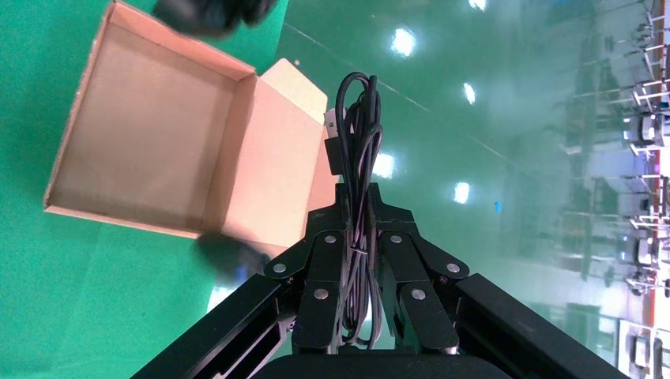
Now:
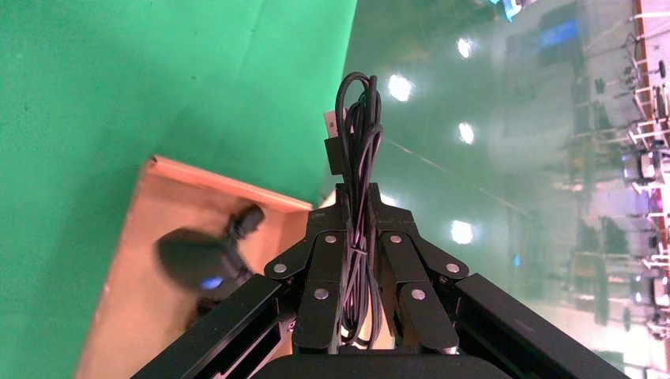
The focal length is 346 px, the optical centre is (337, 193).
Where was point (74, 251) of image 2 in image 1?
[58, 87]
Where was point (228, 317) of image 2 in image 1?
on the gripper
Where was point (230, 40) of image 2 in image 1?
out of view
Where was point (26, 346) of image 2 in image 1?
[26, 150]
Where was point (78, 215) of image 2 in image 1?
[59, 59]
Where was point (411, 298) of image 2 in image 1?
on the gripper
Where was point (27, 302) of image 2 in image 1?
[23, 118]
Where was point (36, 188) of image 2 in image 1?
[22, 31]
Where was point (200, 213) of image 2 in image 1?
[162, 75]
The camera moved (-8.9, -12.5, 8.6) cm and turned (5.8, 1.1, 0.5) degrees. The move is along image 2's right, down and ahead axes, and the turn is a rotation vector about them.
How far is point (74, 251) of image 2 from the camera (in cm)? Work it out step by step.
In image 1: (58, 87)
Lens distortion: small
With the camera's turn undone = (58, 87) rotated by (-5.8, -1.1, -0.5) degrees = (53, 125)
Shift in y = 125 - 251 = -126 px
Pixels from centre = 125 - 193 = -68 px
Depth = (focal length * move down - pixels from centre * move ahead) / shift = (346 * (-12.5) - (-68) * 8.6) / (-126) = (-4325 - (-584.8)) / (-126) = -3740.2 / (-126) = 29.7 cm
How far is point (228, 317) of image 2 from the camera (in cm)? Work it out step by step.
In image 1: it moves with the camera, so can't triangulate
Depth by eye ~ 8.3 cm
